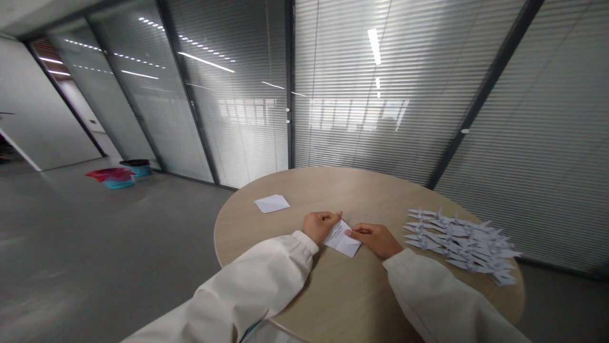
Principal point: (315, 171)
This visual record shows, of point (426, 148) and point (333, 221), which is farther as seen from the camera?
point (426, 148)

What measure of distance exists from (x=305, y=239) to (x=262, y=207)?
241 mm

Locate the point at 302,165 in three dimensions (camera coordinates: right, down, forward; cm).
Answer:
(-12.0, -7.6, 137.9)

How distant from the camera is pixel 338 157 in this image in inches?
48.59

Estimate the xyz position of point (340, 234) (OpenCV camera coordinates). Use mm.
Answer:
(56, 188, 342)

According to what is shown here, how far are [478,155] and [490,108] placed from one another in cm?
33.5

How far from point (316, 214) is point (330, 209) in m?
0.179

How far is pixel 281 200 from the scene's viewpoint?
53.2cm

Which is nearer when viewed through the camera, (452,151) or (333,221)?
(333,221)

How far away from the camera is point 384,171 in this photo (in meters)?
1.140

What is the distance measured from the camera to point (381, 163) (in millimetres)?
1144

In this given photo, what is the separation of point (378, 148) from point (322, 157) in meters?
0.441

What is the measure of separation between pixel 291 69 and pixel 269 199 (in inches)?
46.26

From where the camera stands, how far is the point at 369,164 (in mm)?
1171

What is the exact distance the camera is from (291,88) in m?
1.080

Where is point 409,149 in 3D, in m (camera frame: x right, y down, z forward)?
(0.670, -0.215, 1.078)

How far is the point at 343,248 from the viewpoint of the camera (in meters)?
0.334

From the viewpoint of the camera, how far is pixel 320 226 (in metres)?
0.317

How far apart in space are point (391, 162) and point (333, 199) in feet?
2.510

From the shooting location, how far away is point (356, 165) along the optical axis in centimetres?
120.4
